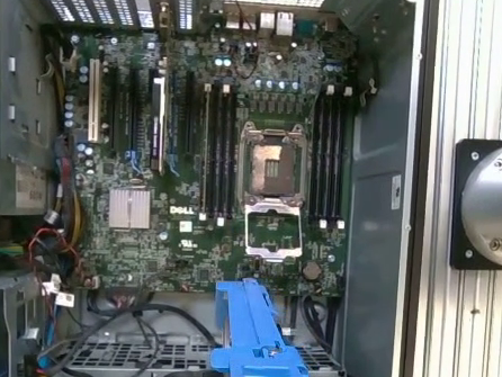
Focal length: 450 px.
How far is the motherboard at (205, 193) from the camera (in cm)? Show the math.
True size ≈ 28.8 cm
Edges: (203, 290), (210, 35)
Apparent size = √((210 − 203)² + (290 − 35)²) = 255 px
Distance from the camera = focal length × true size ÷ apparent size = 450 × 28.8 ÷ 255 = 50.8 cm
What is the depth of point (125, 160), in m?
0.50
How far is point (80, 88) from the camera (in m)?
0.48
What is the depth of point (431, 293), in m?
0.57
